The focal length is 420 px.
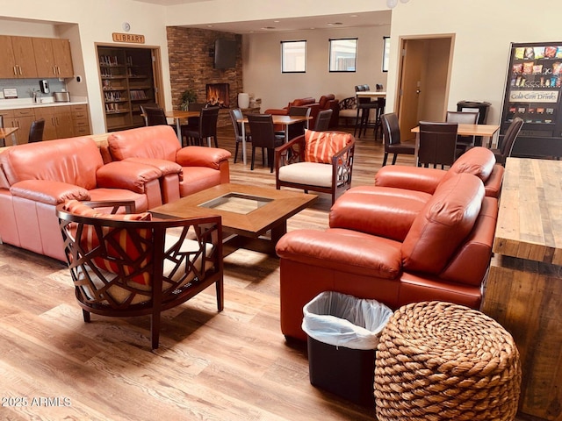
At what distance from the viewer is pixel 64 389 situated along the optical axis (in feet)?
6.27

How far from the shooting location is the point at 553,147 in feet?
19.8

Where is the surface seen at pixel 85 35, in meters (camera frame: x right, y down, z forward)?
(-3.67, -3.29, 7.84)

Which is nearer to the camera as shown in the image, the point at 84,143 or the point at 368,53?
the point at 84,143

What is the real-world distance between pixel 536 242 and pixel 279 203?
206 centimetres

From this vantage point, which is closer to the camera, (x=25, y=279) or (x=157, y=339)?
(x=157, y=339)

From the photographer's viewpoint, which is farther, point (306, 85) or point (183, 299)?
point (306, 85)

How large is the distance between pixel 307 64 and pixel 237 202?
9.10 metres

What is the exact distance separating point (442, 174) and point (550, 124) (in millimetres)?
4165

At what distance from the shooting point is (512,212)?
1.69m

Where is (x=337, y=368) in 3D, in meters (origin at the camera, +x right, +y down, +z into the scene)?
(0.25, 0.69, 1.80)

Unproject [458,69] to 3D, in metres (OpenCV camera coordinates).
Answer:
(2.92, -2.31, 6.84)

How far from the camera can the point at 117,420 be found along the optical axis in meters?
1.74

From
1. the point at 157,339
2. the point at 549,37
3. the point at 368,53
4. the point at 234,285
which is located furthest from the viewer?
the point at 368,53

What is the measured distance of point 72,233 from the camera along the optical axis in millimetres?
2039

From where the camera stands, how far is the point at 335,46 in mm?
11117

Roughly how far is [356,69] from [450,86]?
4.34 m

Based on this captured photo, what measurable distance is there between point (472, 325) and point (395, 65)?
6674mm

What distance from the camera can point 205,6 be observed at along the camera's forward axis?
884cm

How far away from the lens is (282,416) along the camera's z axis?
1768 millimetres

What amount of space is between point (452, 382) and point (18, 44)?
335 inches

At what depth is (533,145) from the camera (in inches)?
242

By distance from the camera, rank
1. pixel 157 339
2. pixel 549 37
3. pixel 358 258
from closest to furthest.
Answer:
1. pixel 358 258
2. pixel 157 339
3. pixel 549 37
